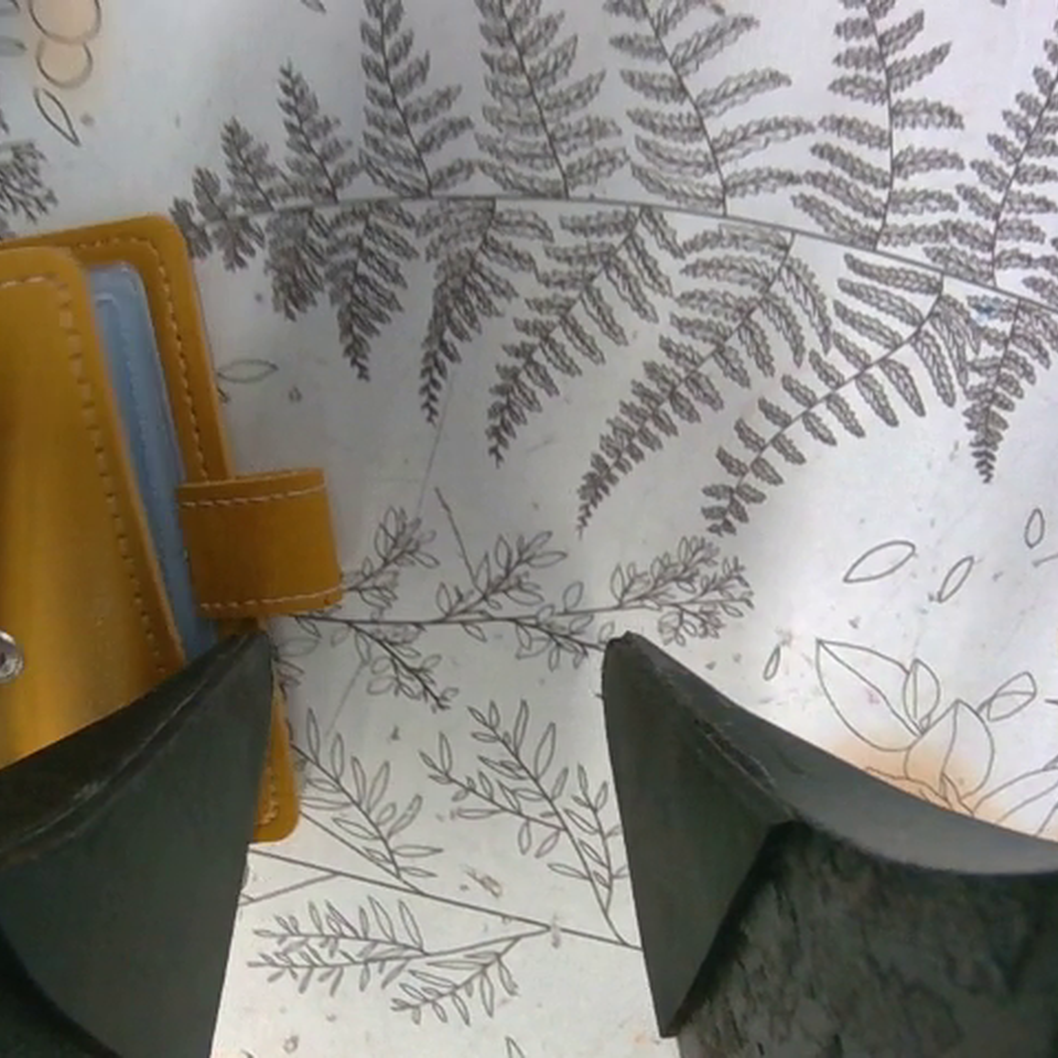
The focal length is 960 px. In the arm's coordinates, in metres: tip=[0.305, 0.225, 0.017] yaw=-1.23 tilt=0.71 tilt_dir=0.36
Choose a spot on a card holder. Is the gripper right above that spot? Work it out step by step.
Card holder: pixel (5, 538)
Spot straight below the gripper: (436, 636)
Gap right in the image ≈ -0.055 m
Gap up in the image ≈ 0.023 m
Image right, in the arm's axes = (cos(yaw), sin(yaw)) = (cos(-1.23), sin(-1.23)) = (0.334, -0.942)
Image up, in the arm's axes = (-sin(yaw), cos(yaw)) = (0.942, 0.334)
Move = gap right * image right + gap up * image up = -0.055 * (0.334, -0.942) + 0.023 * (0.942, 0.334) = (0.003, 0.059) m
Target = tip + move = (0.305, 0.225) + (0.003, 0.059) = (0.308, 0.284) m
Distance to move = sqrt(0.003^2 + 0.059^2) = 0.059 m
Lined up (within 0.02 m)? 0.059 >= 0.02, so no
